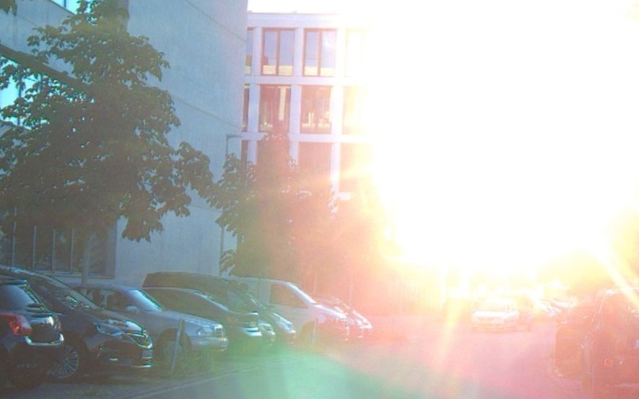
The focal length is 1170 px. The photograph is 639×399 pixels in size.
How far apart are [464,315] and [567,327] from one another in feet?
150

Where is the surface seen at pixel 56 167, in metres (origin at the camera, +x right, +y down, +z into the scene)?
(-4.48, -0.52, 20.43)

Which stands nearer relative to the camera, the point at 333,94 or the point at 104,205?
the point at 104,205

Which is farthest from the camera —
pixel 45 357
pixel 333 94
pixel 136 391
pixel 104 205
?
pixel 333 94

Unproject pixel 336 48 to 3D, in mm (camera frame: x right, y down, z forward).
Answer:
(1150, -8983, 73613)

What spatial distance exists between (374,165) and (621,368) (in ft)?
186

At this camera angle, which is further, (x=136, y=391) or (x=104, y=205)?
(x=104, y=205)

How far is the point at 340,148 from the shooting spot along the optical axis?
7307 centimetres

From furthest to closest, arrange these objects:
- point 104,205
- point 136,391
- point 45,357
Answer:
point 104,205
point 136,391
point 45,357

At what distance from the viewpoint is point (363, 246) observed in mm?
44618

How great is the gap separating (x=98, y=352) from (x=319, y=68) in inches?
2276

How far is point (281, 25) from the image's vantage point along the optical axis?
74.5 metres

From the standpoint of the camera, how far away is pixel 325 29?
242 feet

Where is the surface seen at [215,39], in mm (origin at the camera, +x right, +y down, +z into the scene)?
(-3994, -5893, 46009)

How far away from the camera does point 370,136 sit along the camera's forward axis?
72.8 metres

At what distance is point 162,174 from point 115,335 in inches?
167

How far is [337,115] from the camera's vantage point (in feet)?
240

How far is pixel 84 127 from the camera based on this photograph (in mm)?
21349

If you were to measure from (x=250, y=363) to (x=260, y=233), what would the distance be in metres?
6.79

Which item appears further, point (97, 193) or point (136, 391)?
point (97, 193)

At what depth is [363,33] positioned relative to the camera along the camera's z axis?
241 ft

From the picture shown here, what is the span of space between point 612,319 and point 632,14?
16.4ft

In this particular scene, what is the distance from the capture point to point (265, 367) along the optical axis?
81.0 feet
